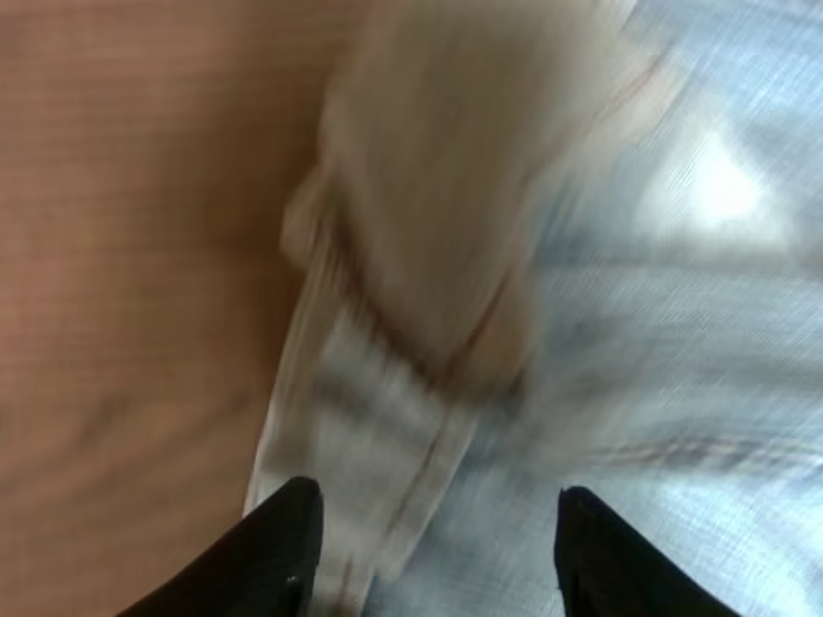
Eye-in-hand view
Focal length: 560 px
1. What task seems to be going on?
The gripper seems to be handling or folding a piece of cloth on a wooden surface.
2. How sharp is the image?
The image is blurry, with the fabric out of focus.
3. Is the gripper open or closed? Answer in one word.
Open
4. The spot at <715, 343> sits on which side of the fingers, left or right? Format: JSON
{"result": "right"}
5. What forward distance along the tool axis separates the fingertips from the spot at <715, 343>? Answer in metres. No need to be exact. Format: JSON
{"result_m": 0.05}
